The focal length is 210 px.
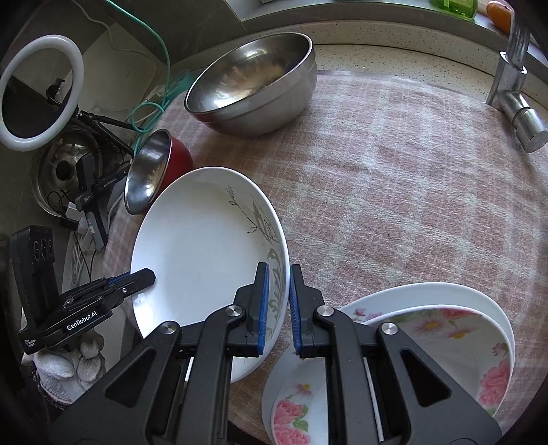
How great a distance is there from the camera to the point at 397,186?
0.149m

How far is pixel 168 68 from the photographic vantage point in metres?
0.361

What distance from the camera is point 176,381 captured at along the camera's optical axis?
51 mm

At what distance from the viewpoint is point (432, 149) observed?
14.0cm

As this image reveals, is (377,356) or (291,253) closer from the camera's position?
(377,356)

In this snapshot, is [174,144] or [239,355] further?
[174,144]

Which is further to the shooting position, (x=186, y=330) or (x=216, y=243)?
(x=216, y=243)

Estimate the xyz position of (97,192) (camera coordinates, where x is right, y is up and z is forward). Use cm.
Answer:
(-39.4, 5.5, 34.1)

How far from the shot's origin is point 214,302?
161 millimetres

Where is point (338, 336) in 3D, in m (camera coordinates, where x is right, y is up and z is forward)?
(0.022, -0.042, 0.063)

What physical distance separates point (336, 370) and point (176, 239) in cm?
18.9

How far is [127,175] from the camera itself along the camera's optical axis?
241mm

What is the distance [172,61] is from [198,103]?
1.636ft

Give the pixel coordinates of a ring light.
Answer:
(41, 93)

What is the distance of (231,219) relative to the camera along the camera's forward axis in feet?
0.566

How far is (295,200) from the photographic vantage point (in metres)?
0.182

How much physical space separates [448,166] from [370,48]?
266mm

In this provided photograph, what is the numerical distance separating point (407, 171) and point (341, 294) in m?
0.113
